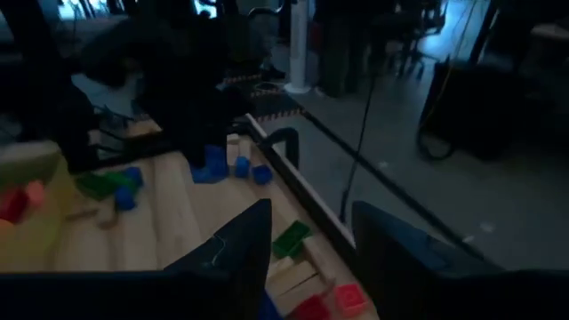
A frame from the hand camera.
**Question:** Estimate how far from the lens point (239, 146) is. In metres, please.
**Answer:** It's about 0.663 metres away.

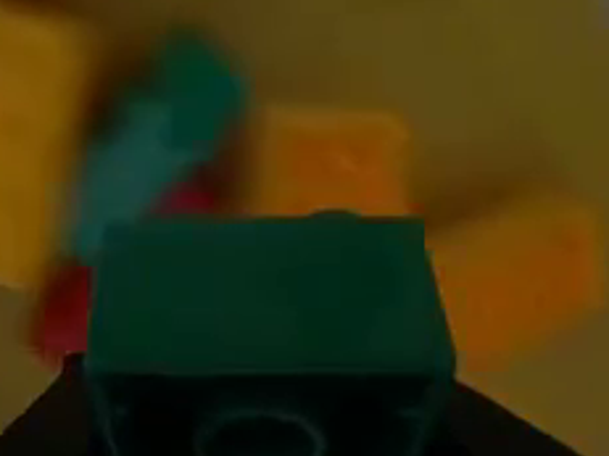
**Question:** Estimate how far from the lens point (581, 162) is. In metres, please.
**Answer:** It's about 0.265 metres away.

